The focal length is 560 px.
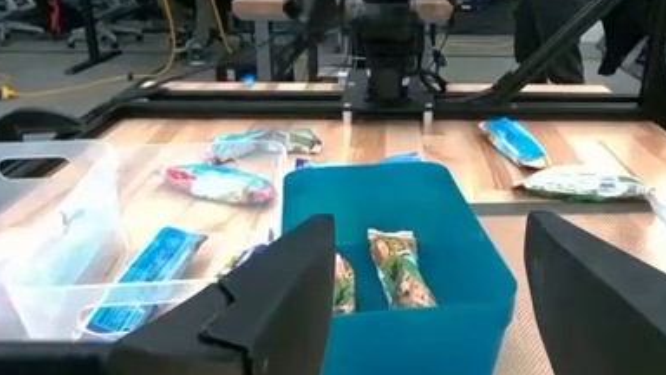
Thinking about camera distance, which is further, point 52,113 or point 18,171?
point 52,113

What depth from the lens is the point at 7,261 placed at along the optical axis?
12.47 inches

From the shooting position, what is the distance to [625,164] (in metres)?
0.600

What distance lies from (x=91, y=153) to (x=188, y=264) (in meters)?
0.120

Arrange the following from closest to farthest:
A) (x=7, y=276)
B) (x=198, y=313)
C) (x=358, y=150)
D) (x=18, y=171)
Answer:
(x=198, y=313), (x=7, y=276), (x=18, y=171), (x=358, y=150)

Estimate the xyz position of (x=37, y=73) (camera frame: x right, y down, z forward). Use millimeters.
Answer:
(-1773, -692, 3499)

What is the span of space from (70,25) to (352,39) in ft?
12.571

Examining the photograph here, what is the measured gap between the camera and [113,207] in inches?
18.17

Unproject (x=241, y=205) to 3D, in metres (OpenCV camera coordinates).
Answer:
(-0.084, 0.016, 0.539)

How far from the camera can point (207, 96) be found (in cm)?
83.2

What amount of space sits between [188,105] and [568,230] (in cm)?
75.4

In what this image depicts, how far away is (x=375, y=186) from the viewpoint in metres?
0.447

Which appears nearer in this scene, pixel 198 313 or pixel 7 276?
pixel 198 313

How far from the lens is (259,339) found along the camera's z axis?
0.212ft

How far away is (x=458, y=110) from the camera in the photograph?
0.761m

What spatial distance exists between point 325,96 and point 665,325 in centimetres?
78.1

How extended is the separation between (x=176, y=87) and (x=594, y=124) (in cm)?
61.5

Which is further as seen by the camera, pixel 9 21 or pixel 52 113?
pixel 9 21

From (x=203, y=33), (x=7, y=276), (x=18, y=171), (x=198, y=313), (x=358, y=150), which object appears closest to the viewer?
(x=198, y=313)

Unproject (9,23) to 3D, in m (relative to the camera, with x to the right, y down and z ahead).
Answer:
(-2.217, -1.136, 3.979)

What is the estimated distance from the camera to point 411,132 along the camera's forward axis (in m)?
0.714

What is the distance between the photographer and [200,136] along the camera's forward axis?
721 mm

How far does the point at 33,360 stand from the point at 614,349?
6.6 centimetres
